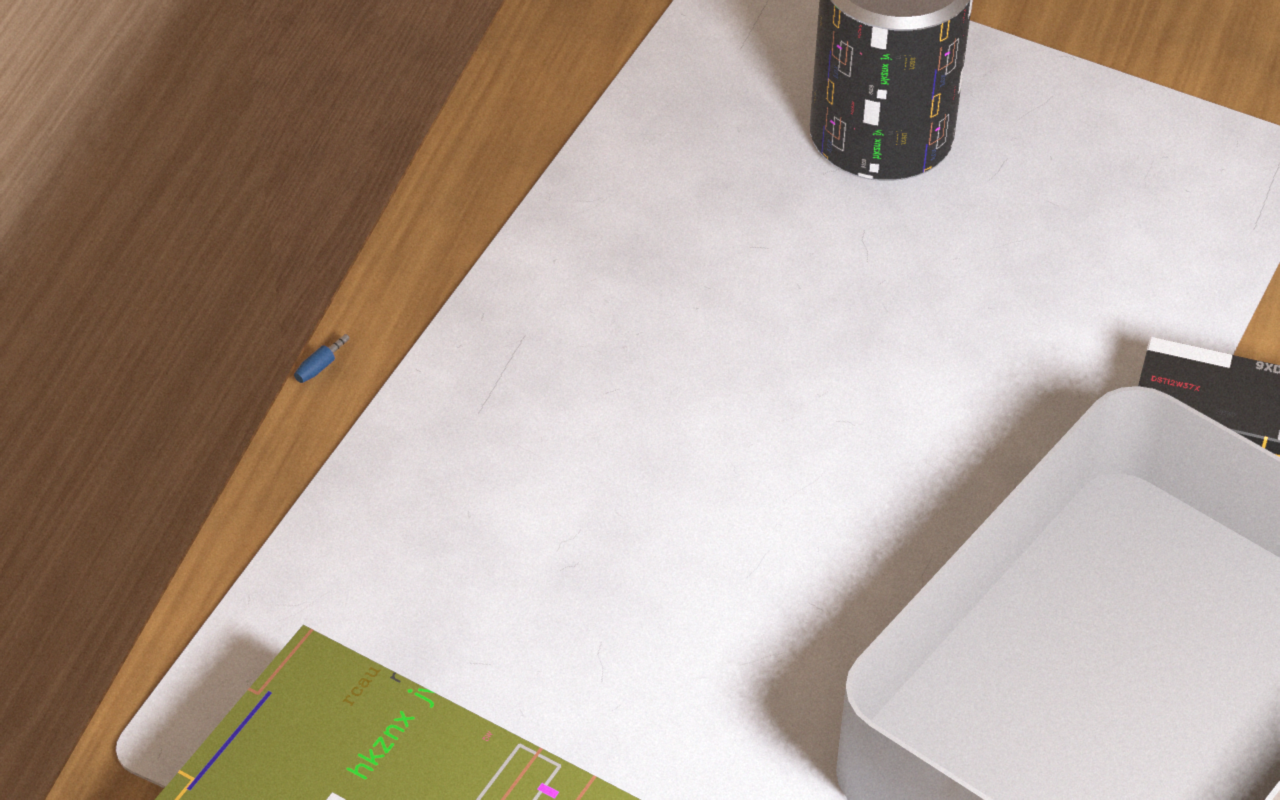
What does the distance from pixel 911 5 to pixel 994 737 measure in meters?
0.364

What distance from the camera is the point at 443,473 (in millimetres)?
1357

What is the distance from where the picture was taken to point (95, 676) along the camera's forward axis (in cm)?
208.8

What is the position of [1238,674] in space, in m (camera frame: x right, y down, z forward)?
(0.261, 0.120, 1.285)

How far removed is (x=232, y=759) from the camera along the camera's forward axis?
3.995 ft

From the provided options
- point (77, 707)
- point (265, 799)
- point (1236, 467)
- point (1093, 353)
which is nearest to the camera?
point (265, 799)

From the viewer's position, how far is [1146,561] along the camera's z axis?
4.348ft

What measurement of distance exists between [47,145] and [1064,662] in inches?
30.68

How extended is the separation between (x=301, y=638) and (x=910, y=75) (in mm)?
414

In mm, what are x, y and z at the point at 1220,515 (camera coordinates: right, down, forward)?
(263, 52, 1337)

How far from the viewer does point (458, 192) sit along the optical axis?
58.22 inches

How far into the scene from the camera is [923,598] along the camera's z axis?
1.241 meters

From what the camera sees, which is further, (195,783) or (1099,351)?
(1099,351)

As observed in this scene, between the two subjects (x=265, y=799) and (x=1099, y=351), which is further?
(x=1099, y=351)

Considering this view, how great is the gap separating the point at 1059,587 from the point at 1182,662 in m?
0.064

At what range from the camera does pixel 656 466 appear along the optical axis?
1.362m

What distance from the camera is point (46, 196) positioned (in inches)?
70.72

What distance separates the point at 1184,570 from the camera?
1322mm

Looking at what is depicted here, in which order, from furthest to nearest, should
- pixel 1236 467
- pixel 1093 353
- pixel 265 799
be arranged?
pixel 1093 353 → pixel 1236 467 → pixel 265 799

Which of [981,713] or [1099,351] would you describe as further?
[1099,351]

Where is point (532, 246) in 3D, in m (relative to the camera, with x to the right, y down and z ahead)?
(-0.053, -0.076, 1.452)

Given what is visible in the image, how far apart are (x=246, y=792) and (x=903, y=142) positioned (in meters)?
0.482

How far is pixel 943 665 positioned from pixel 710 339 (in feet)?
0.711
